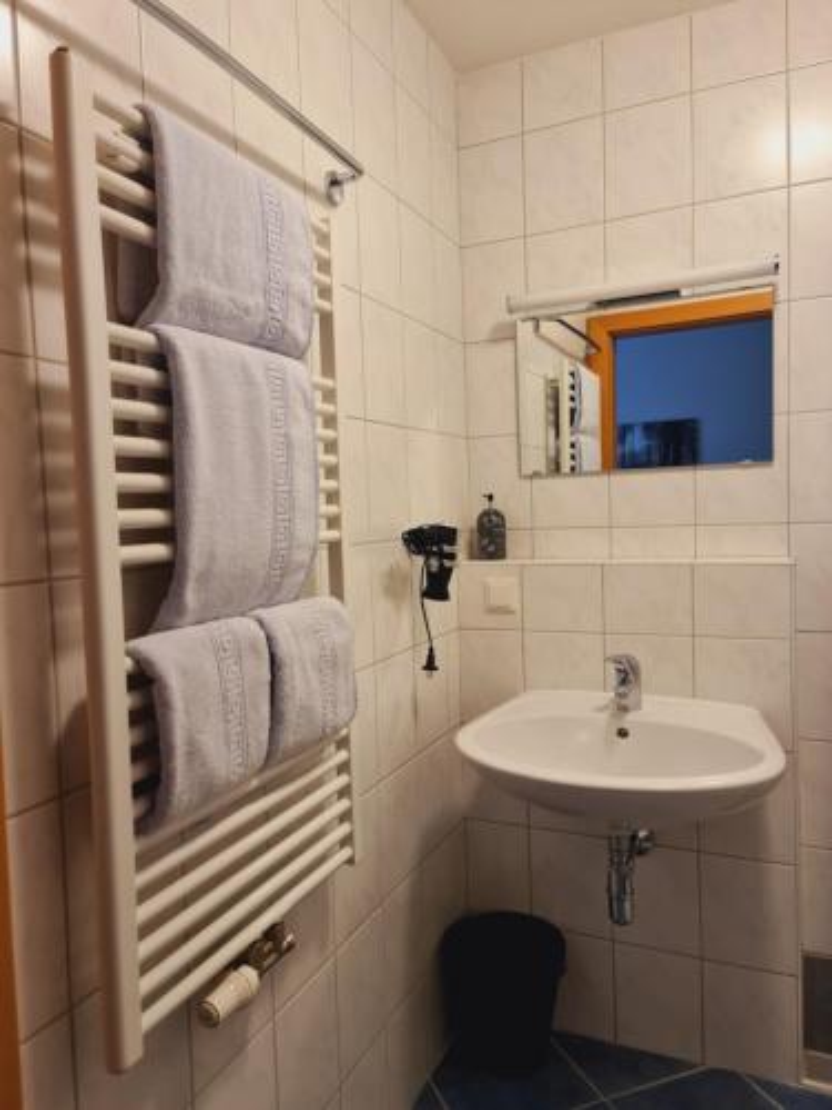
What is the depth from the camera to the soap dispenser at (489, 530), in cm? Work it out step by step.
Edges: (491, 492), (490, 560)
Physical size across the line of sight ≈ 18.0 cm
Size in the image = √((491 − 490)² + (560 − 492)²) = 68 px
Focal length ≈ 790 px
Depth = focal length × physical size / size in the image = 790 × 18.0 / 68 = 209.1 cm
